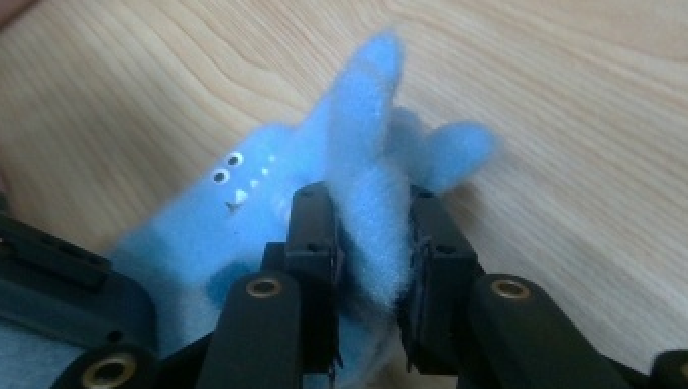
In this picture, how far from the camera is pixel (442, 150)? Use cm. The camera is 10.8 cm from pixel (442, 150).
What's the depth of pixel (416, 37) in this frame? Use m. About 0.159 m.
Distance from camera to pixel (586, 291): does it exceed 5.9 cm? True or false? true
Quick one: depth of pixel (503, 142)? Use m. Looks like 0.137 m.
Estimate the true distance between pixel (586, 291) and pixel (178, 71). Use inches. Estimated: 6.3 in.
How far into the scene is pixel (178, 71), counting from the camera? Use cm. It's about 17.4 cm away.
